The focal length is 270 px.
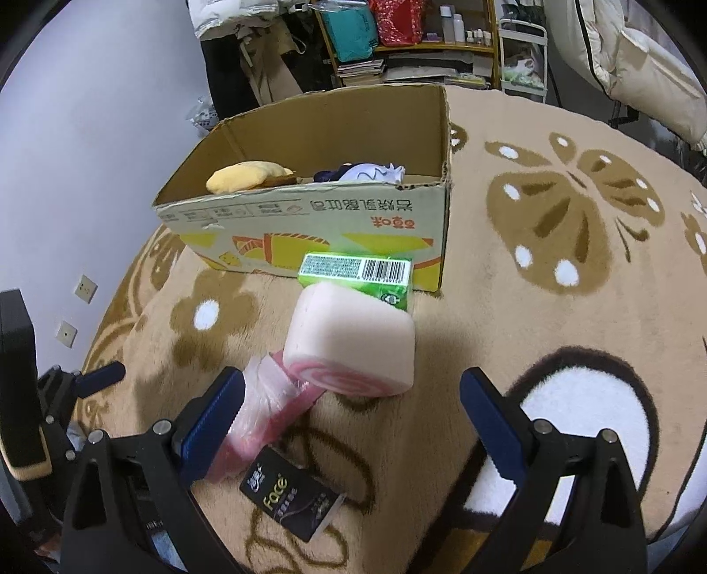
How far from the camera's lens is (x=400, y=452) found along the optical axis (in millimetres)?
157

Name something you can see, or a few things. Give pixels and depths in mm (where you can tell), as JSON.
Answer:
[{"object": "green tissue pack", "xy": [358, 274], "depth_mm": 173}, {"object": "pink swirl-roll cushion", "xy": [353, 340], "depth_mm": 146}, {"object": "cream jacket", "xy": [640, 66]}, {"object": "black tissue pack", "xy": [291, 504], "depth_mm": 131}, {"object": "cardboard box", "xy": [309, 230], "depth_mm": 173}, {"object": "yellow plush", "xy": [245, 176], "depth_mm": 217}]

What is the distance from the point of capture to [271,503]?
0.439 ft

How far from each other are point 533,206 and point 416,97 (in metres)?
0.157

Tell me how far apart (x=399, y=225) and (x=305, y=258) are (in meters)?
0.073

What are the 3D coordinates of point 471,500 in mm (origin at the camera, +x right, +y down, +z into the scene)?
(78, 137, 128)

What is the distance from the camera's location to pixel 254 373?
0.187m

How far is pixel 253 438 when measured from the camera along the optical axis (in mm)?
163

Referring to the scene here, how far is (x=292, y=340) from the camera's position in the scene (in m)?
0.143

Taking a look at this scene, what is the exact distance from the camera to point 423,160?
250mm

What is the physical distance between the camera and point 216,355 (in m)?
0.223

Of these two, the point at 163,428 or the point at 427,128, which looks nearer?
the point at 163,428

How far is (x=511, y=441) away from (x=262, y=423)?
160 mm

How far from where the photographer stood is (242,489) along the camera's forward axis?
0.473 feet

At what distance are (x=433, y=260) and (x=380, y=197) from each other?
6.3 centimetres

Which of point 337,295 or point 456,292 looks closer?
point 337,295

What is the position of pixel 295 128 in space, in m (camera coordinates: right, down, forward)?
(-0.060, -0.174, 0.245)

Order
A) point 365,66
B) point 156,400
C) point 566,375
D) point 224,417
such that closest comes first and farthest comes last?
point 224,417 → point 566,375 → point 156,400 → point 365,66
